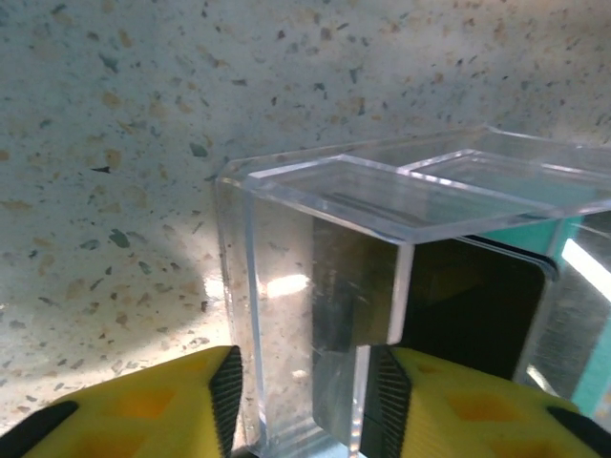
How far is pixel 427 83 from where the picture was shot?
0.354 feet

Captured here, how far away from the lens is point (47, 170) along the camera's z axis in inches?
2.80

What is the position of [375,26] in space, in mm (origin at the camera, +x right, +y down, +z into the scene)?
(18, -51, 93)

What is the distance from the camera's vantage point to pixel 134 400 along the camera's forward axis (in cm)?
6.7

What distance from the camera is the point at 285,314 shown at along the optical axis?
116 mm

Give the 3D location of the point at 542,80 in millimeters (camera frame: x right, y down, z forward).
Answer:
(86, -53, 133)

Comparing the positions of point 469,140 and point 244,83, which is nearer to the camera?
point 244,83

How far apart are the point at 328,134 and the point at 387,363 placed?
5.9cm

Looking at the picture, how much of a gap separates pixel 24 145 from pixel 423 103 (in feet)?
0.325

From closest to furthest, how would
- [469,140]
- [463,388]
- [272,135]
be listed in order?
1. [463,388]
2. [272,135]
3. [469,140]

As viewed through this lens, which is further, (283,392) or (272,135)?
(283,392)

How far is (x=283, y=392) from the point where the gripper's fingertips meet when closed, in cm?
4.6

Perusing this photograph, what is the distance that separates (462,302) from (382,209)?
1.40 inches

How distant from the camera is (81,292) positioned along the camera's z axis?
3.29 inches

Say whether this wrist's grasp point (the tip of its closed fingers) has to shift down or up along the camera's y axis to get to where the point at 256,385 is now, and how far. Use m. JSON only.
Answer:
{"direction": "down", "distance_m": 0.018}

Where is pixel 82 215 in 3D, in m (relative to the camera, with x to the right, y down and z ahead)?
(-0.047, -0.003, 0.077)

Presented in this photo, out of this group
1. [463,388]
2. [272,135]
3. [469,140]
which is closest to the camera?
[463,388]

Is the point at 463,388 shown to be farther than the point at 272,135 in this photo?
No

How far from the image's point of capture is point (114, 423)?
57 mm

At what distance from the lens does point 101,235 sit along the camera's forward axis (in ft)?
0.265

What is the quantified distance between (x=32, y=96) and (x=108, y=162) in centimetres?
1.6

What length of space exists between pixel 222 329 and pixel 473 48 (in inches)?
4.40

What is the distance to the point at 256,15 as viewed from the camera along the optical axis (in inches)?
3.09

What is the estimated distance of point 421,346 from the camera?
0.093 m

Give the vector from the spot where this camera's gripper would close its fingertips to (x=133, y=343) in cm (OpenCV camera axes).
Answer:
(-4.5, -0.5, 0.2)

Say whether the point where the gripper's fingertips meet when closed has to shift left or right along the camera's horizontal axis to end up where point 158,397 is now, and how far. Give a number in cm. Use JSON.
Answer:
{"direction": "left", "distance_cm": 2.8}
